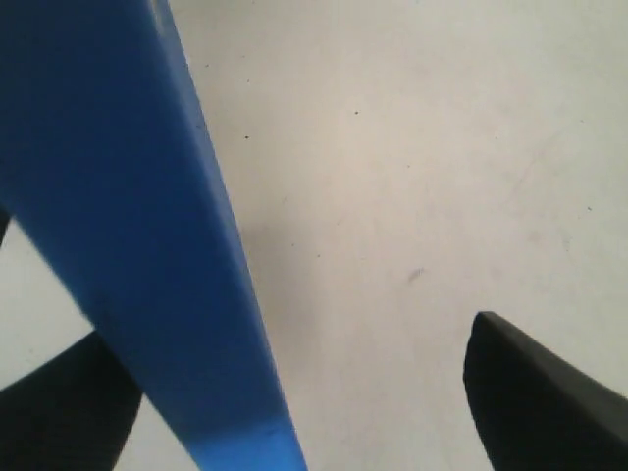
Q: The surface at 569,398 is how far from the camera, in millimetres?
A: 79 millimetres, roughly.
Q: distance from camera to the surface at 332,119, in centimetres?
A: I'd estimate 31.4 centimetres.
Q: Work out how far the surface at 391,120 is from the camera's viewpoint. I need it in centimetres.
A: It's 30.5 centimetres away.
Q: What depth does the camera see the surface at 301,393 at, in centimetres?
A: The depth is 21.0 centimetres.
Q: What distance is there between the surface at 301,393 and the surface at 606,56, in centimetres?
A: That's roughly 28.3 centimetres.
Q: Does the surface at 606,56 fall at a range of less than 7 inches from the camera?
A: No
